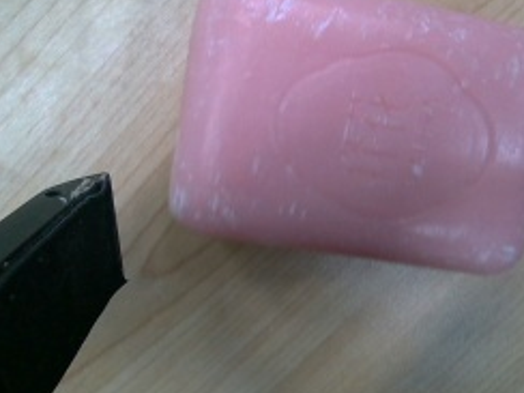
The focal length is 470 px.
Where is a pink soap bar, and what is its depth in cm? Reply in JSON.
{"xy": [374, 110], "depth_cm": 8.4}
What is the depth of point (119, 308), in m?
0.12
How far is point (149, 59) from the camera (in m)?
0.11
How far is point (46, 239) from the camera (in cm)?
6.5
